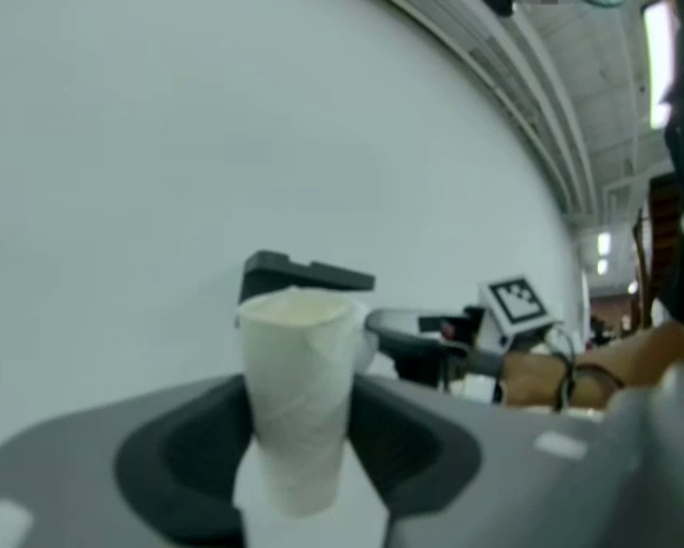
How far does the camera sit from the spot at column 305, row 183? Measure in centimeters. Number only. 38.8
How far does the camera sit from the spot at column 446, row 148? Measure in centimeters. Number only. 72.2
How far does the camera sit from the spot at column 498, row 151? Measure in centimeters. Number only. 112.4
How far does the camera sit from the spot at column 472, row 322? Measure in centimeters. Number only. 23.5
